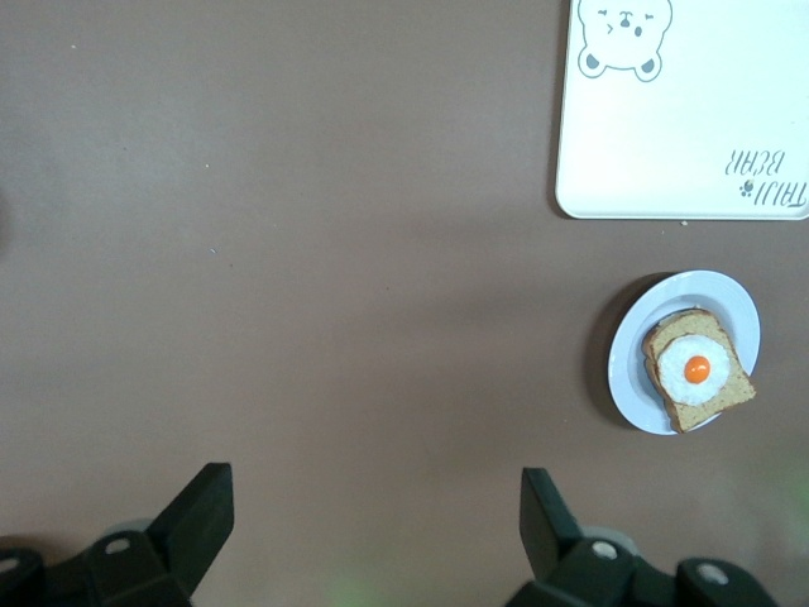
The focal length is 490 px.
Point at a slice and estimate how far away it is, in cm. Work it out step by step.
Position in the image: (700, 380)
Edges: (668, 316), (716, 414)
Size in pixels = √((716 - 668)² + (414 - 316)²) = 109 px
Actual size ≈ 14.3 cm
Depth = focal length × actual size / size in pixels = 490 × 14.3 / 109 = 64.3 cm
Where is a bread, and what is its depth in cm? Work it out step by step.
Position in the image: (695, 321)
Edges: (668, 316), (716, 414)
Size in pixels = √((716 - 668)² + (414 - 316)²) = 109 px
Actual size ≈ 14.3 cm
Depth = focal length × actual size / size in pixels = 490 × 14.3 / 109 = 64.3 cm
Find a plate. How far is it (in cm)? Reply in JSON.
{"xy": [705, 290], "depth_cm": 60.2}
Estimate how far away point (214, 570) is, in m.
0.592
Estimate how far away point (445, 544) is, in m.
0.651
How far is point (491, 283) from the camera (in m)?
0.579
